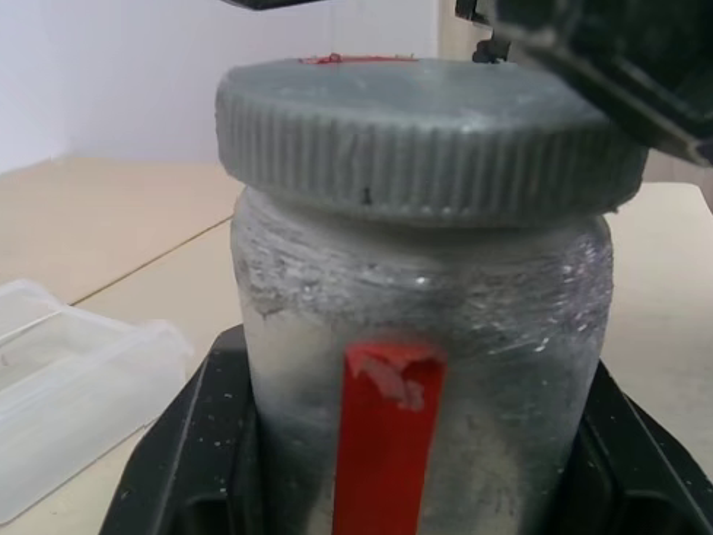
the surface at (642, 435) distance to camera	66 millimetres
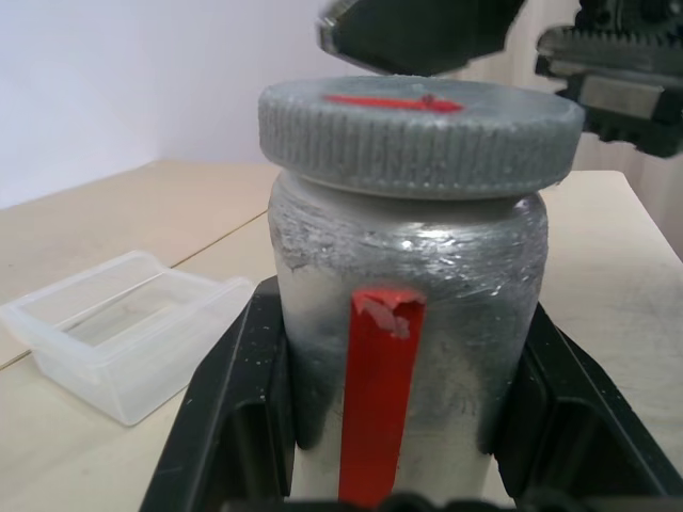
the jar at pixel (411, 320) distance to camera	56 millimetres
